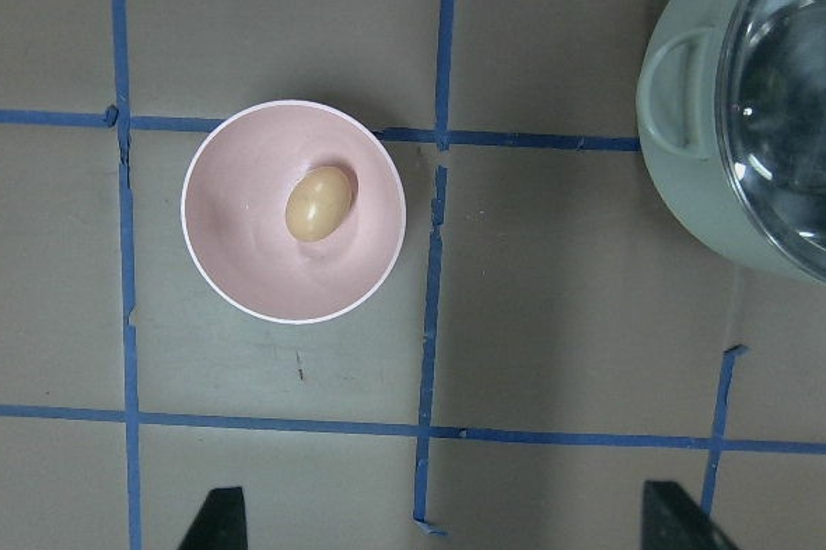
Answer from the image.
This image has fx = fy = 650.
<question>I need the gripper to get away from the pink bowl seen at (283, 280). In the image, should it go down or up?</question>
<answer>Down.</answer>
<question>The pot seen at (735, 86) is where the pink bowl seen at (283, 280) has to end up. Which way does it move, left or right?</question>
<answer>Right.</answer>
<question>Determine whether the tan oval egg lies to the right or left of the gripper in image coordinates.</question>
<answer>Left.</answer>
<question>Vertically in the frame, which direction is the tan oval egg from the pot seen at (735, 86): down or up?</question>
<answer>Down.</answer>
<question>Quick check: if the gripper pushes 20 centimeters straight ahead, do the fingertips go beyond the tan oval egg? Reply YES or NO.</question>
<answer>NO.</answer>
